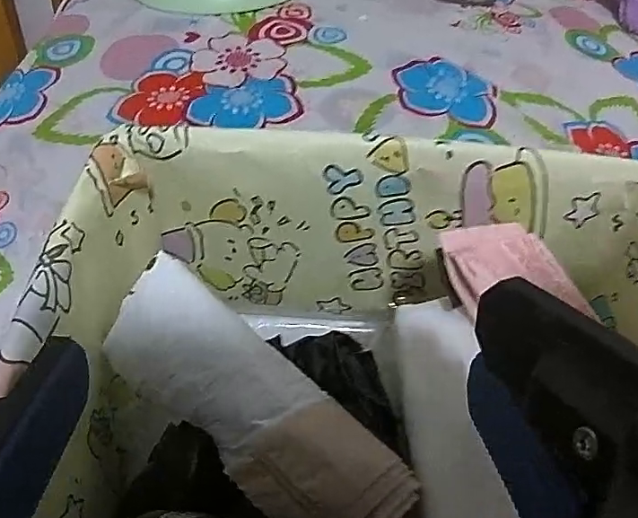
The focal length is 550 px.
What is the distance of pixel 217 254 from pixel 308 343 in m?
0.055

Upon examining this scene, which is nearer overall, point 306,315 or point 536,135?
point 306,315

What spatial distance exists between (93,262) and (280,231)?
63 mm

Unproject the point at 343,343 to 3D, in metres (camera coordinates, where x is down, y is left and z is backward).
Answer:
(0.025, -0.007, -0.159)

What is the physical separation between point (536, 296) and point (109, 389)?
122 millimetres

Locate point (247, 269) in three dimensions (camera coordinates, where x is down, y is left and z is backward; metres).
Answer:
(0.004, 0.026, -0.199)

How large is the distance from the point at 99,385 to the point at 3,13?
2.048ft

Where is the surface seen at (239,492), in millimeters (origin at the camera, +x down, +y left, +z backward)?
(62, 20, -135)

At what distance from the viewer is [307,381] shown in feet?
0.458

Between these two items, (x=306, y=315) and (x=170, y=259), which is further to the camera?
(x=306, y=315)

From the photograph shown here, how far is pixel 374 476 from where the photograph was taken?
12.2 cm

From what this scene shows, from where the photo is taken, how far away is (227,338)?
144 millimetres

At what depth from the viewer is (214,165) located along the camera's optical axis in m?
0.166

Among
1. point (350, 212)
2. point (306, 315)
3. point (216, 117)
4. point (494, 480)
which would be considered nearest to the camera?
point (494, 480)

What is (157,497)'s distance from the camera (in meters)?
0.138

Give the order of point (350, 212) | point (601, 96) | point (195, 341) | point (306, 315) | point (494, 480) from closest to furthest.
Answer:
point (494, 480) < point (195, 341) < point (350, 212) < point (306, 315) < point (601, 96)

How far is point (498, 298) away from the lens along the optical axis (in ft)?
0.310

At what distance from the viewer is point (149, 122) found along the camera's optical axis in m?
0.323

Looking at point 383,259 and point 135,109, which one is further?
point 135,109

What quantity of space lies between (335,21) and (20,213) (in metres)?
0.289

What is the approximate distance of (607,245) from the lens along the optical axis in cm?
18.9

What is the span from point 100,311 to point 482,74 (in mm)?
333

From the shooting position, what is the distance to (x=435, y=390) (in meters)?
0.133
